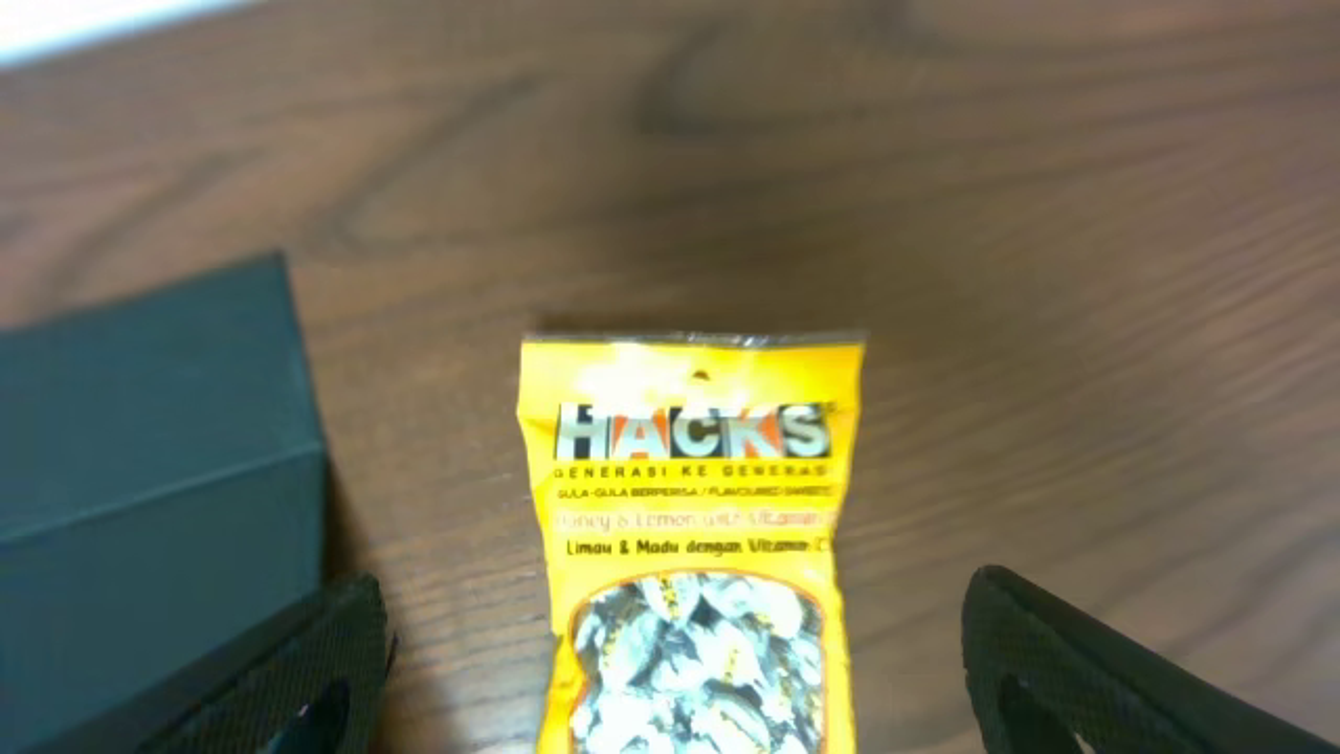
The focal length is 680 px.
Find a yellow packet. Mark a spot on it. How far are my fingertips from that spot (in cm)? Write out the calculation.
Where the fingertips would meet: pixel (662, 623), depth ≈ 9.5 cm
Yellow packet: pixel (691, 428), depth ≈ 22.1 cm
Forward = object depth - fingertip depth = 22.1 - 9.5 = 12.6 cm
Right of the fingertips ≈ 0.9 cm
Down from the fingertips ≈ -1.7 cm
Straight-line distance = √(forward² + right² + down²) = √(12.6² + 0.9² + (-1.7)²) = 12.7 cm
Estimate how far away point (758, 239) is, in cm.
25.3
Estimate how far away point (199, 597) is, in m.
0.22
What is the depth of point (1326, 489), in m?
0.24
